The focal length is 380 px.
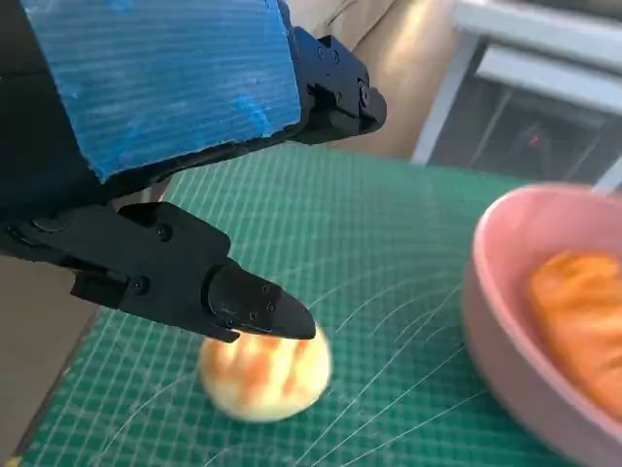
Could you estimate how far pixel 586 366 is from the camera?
230mm

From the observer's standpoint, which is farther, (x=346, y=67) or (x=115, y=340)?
(x=115, y=340)

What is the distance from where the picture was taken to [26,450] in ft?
0.669

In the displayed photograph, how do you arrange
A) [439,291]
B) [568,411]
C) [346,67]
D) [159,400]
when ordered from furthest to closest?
1. [439,291]
2. [159,400]
3. [568,411]
4. [346,67]

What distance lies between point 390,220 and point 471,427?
188 mm

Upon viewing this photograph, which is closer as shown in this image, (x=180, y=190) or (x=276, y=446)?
(x=276, y=446)

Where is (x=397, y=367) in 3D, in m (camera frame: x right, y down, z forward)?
(0.062, 0.092, 0.266)

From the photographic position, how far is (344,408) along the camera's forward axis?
242 mm

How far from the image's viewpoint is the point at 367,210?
374 millimetres

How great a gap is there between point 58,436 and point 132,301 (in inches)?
7.68

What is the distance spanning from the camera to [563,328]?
0.812 feet

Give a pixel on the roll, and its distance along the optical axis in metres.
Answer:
(264, 374), 0.203 metres

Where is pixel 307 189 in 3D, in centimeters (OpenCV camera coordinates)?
(-0.2, -4.7, 38.4)

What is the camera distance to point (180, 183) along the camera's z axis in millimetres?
364

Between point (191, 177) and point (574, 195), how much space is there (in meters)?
0.331

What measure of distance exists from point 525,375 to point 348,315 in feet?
0.430

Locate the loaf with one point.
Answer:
(583,322)

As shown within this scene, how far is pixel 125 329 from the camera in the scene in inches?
10.13

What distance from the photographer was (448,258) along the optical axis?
345mm
